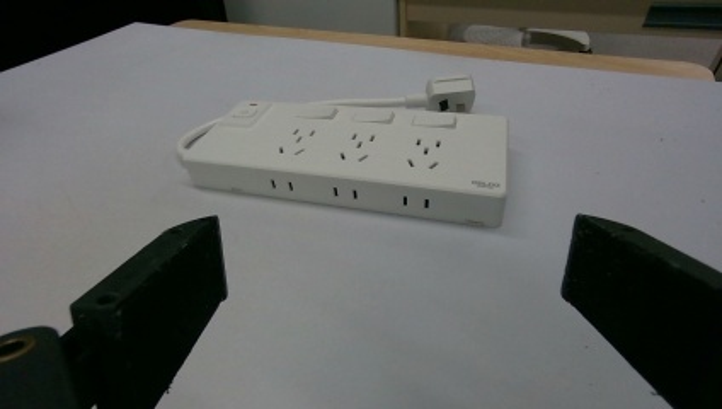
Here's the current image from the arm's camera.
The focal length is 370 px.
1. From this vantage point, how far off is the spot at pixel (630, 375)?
14.9 cm.
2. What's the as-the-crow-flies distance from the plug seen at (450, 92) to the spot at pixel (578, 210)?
12.4 cm.
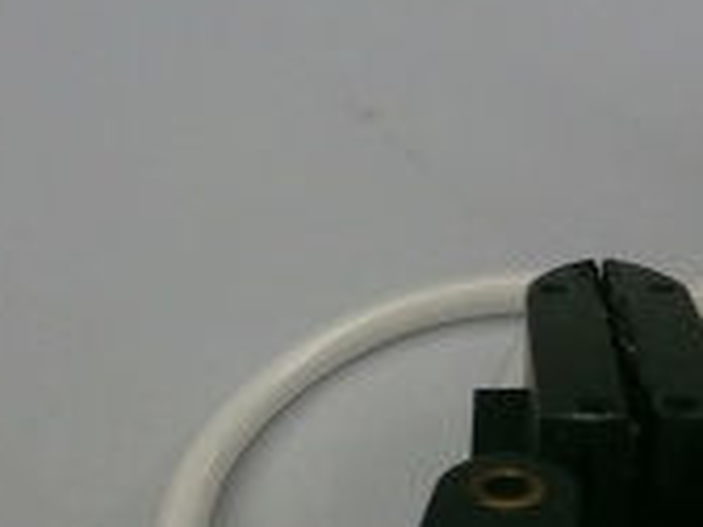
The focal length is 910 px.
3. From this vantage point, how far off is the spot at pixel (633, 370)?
8.1 cm.
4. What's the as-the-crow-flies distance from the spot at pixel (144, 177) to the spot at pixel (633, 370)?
12.6 cm.
